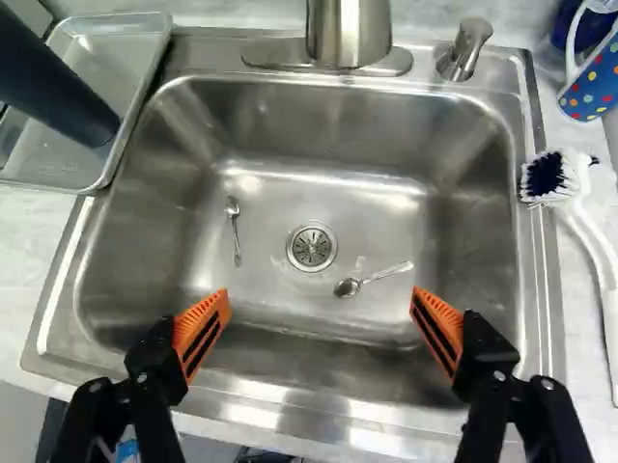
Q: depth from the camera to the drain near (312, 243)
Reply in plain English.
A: The estimated depth of the drain near (312, 243) from the camera is 49 cm.
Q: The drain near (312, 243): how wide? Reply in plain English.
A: The real-world width of the drain near (312, 243) is close to 10 cm.
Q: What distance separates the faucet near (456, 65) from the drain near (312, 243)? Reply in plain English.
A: A straight line from the faucet near (456, 65) to the drain near (312, 243) would be 37 cm long.
